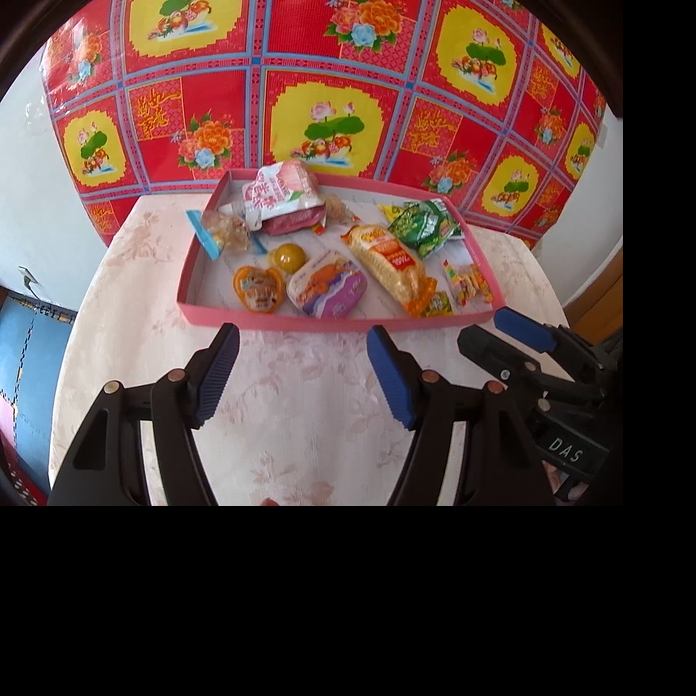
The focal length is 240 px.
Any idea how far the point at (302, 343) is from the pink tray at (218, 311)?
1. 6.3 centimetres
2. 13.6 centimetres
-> 1
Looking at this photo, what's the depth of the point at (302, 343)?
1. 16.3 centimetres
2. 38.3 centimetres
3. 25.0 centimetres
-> 1
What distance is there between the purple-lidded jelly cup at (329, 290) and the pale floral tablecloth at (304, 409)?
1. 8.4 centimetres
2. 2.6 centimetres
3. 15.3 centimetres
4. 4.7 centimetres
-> 1
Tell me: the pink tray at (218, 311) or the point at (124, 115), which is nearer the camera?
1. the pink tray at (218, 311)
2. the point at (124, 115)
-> 1
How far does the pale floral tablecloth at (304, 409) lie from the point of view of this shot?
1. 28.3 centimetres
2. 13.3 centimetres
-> 2
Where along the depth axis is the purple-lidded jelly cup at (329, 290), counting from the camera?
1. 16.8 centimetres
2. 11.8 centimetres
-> 1
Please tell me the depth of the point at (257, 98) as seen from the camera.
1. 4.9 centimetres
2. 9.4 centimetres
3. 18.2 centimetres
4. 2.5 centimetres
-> 3
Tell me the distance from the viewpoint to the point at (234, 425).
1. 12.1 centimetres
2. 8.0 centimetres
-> 1
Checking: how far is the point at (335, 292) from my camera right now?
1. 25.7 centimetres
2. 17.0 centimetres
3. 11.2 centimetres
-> 2
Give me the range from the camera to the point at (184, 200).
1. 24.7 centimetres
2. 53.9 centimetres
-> 1
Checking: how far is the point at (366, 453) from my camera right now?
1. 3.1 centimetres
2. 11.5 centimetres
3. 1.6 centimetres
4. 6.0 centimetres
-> 2
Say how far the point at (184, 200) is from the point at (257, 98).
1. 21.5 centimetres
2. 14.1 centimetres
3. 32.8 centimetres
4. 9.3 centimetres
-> 2
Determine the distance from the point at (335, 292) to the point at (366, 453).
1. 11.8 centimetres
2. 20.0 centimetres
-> 1
